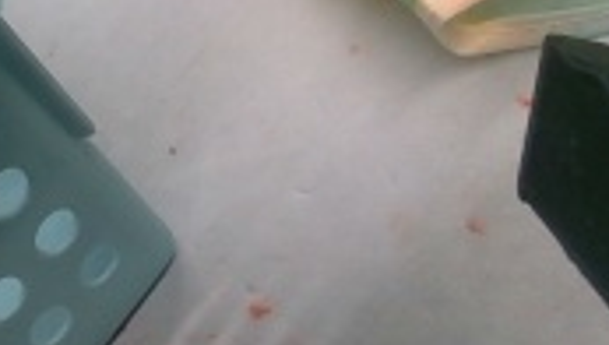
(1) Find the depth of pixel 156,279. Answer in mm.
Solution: I'd say 164 millimetres.
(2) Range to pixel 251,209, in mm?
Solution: Maybe 169 millimetres.
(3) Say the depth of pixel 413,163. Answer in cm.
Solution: 16.2 centimetres, roughly.
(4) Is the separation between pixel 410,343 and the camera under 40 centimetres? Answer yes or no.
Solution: Yes
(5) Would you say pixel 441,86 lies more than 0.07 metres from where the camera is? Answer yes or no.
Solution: Yes
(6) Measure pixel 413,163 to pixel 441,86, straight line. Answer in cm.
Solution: Roughly 1.9 centimetres.
